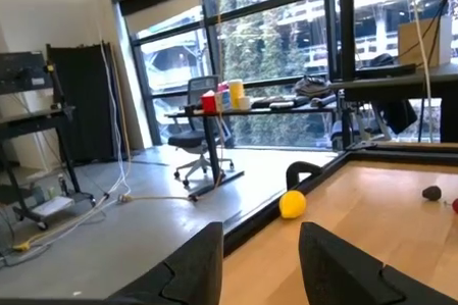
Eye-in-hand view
**Would a ruler show the yellow lemon at (293, 199) as wider than 80 mm?**
No.

**What's the camera depth reading for the yellow lemon at (293, 199) in millimetres?**
In camera coordinates, the yellow lemon at (293, 199) has a depth of 523 mm.

